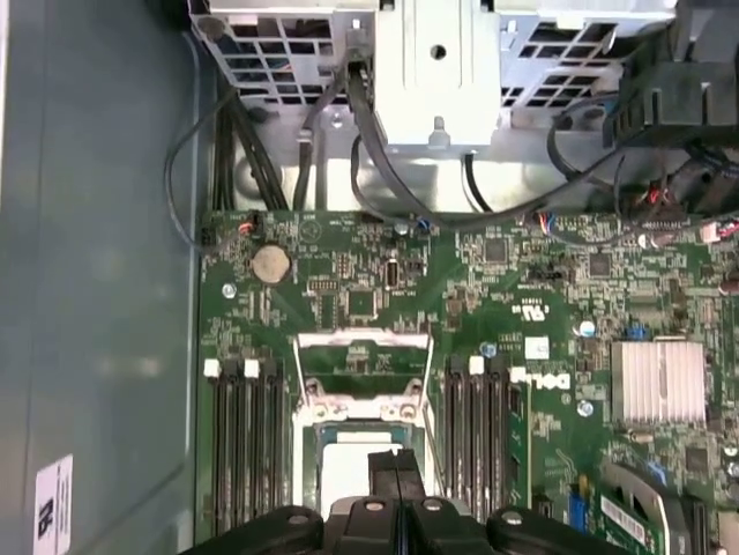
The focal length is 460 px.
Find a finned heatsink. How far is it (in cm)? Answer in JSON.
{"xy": [661, 375], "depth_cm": 24.2}
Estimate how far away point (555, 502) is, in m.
0.245
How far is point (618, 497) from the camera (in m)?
0.208
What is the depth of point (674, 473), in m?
0.246
